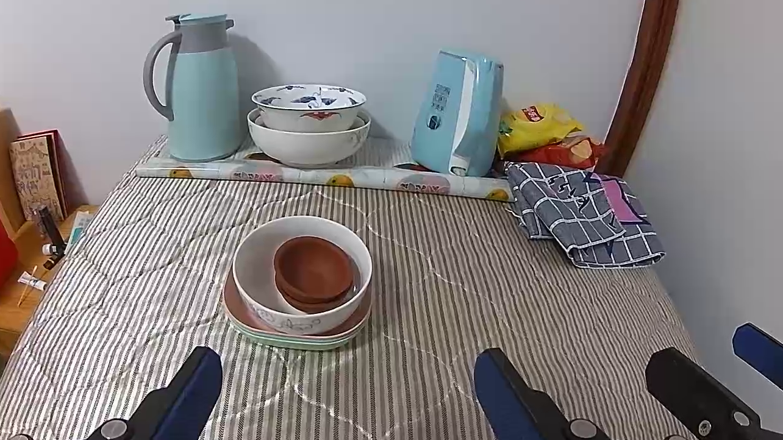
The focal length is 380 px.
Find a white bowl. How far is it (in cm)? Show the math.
Location: (254, 253)
Edges: (233, 275), (371, 275)
Size in the image = 371 - 233 = 138 px
Physical size ≈ 12.3 cm
Distance = focal length * physical size / size in the image = 380 * 12.3 / 138 = 33.9 cm
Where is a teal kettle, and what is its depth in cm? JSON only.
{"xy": [200, 108], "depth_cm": 52.1}
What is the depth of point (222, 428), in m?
0.279
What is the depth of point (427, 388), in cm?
32.6
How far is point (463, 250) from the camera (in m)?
0.475
